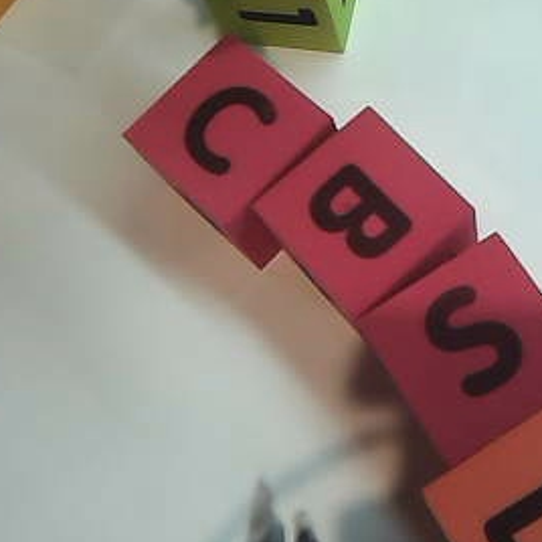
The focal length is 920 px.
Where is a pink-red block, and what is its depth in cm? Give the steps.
Pixel: (231, 126)
Opposite edges: (190, 203), (297, 89)
Apparent size = sqrt((297 - 190)**2 + (203 - 89)**2) = 156 px
Physical size ~ 5.1 cm
Depth = focal length * physical size / apparent size = 920 * 5.1 / 156 = 30.1 cm
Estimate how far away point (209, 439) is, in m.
0.32
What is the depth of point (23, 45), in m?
0.39
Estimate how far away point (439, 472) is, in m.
0.30
